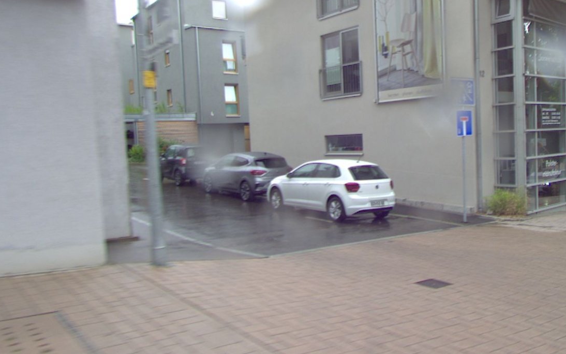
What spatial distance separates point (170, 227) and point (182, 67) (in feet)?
87.1

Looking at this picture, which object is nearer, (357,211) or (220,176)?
(357,211)

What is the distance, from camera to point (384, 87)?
50.8 feet

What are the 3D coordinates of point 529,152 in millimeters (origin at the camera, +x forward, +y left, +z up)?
(14082, -7091, 674)

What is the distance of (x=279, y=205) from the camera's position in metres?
14.4

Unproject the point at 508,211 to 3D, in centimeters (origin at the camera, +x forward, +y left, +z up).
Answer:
(1298, -593, -90)

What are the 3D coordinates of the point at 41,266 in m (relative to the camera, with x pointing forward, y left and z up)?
(6.65, 2.90, -1.04)

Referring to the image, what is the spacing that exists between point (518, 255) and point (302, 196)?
6.49 meters

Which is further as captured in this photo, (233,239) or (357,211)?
(357,211)

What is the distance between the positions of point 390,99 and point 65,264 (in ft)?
36.0

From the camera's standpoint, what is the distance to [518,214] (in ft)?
42.2

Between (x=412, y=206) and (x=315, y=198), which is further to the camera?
(x=412, y=206)

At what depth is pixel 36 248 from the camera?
6626mm

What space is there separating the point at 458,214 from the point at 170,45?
9179mm

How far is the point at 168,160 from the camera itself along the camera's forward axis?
2110 cm

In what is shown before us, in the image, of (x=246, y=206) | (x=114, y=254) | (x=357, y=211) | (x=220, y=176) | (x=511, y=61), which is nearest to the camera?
(x=114, y=254)

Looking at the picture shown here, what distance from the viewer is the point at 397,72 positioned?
15.0 m

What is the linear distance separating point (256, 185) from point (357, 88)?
4.50m

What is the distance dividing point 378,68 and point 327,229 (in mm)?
6529

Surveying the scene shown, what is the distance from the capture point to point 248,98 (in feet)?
73.2

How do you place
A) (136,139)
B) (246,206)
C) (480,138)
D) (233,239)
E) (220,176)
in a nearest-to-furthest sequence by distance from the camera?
(233,239) → (480,138) → (246,206) → (220,176) → (136,139)

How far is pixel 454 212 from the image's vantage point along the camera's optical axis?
13.1m

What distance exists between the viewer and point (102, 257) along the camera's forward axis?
776cm
